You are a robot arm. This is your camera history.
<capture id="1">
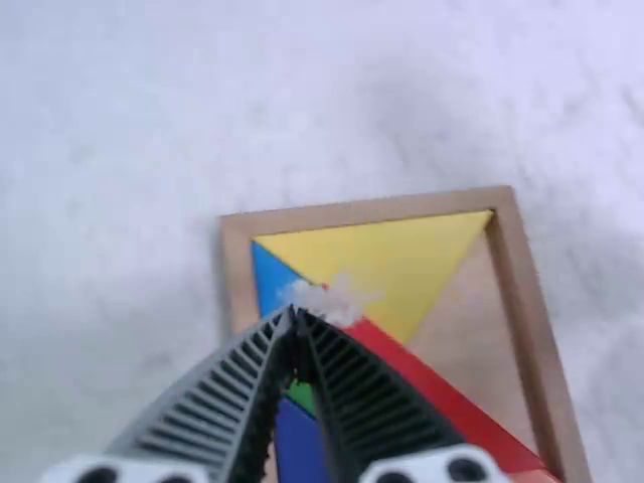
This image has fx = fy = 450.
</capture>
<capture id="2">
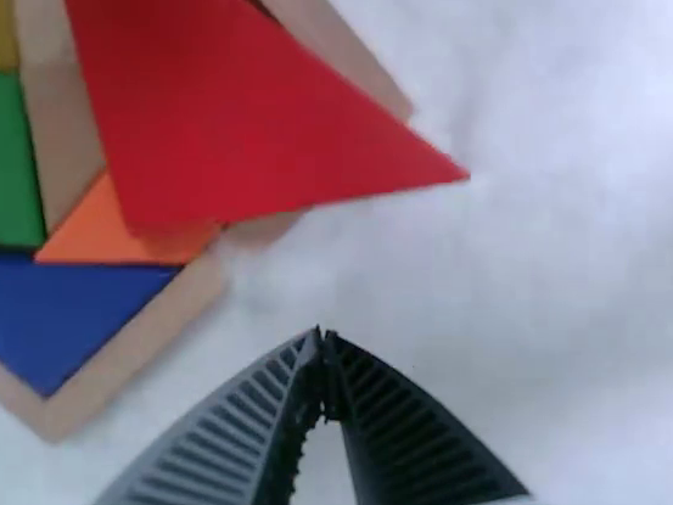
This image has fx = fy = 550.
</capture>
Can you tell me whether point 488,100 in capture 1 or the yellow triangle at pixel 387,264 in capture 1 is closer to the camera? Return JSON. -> {"answer": "yellow triangle at pixel 387,264 in capture 1"}
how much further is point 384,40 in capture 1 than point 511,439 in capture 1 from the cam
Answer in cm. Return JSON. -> {"answer_cm": 4.7}
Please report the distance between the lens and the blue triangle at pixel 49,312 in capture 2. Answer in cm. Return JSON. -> {"answer_cm": 13.3}
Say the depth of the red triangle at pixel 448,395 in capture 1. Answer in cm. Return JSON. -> {"answer_cm": 16.3}
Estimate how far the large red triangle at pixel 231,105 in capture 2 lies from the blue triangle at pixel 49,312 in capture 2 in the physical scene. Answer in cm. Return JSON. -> {"answer_cm": 6.7}
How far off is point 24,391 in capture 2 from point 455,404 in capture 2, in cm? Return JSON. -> {"answer_cm": 10.9}
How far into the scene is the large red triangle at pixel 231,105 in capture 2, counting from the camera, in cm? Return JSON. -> {"answer_cm": 11.4}
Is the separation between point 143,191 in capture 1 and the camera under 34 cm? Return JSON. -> {"answer": true}
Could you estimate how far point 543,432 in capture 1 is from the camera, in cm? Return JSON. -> {"answer_cm": 16.9}
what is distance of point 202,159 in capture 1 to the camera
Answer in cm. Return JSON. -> {"answer_cm": 18.8}
